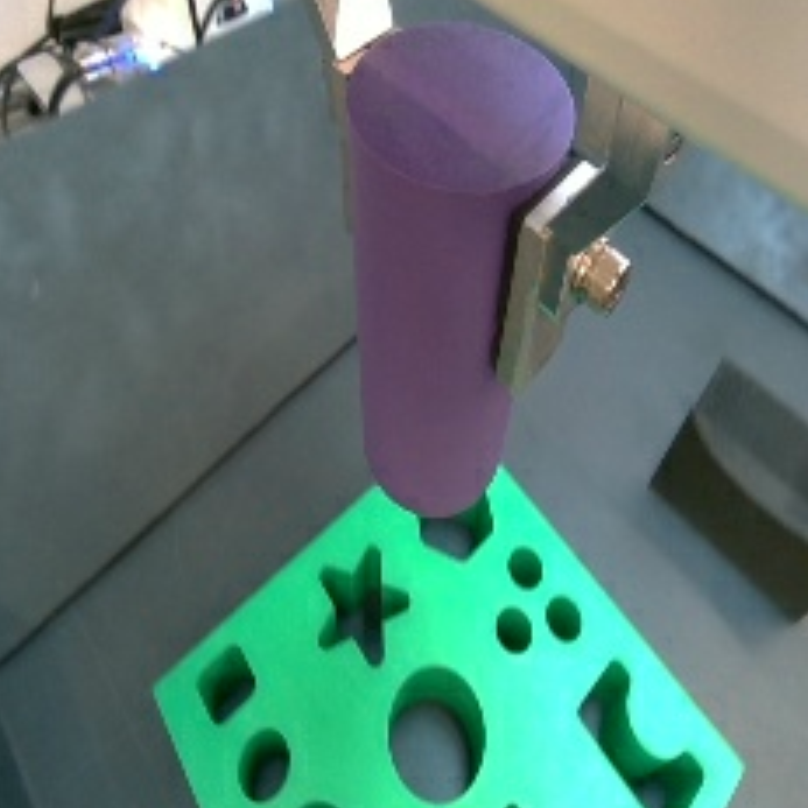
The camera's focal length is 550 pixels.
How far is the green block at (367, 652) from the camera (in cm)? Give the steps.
True size ≈ 26.2 cm
Edge pixels: (190, 652), (652, 652)
Apparent size = 652 − 190 = 462 px
Distance = focal length × true size / apparent size = 550 × 26.2 / 462 = 31.2 cm
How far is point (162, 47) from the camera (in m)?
0.54
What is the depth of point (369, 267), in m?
0.13
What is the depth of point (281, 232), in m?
0.43
